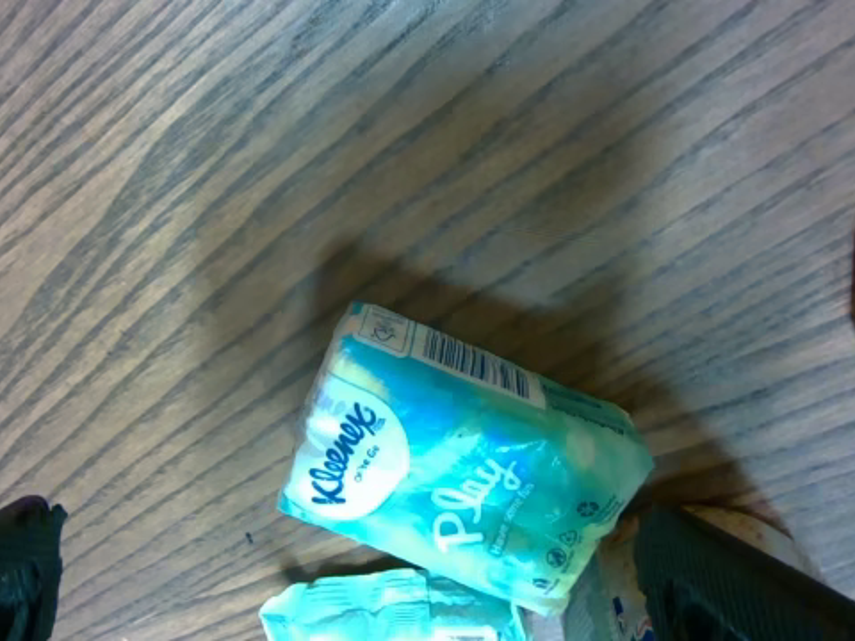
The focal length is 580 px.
(1) How much further along its pointing direction must the tool tip go to reach the level of the green packet at (399, 604)?
A: 2.2 centimetres B: 4.9 centimetres
Solution: B
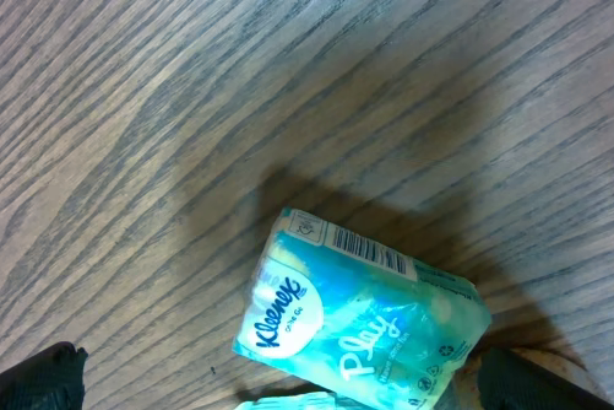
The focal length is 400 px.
(2) How much further along its pointing direction must the tool tip go to reach the level of the mint-green crinkled plastic packet at (363, 321)?
A: 1.9 centimetres B: 3.1 centimetres
Solution: B
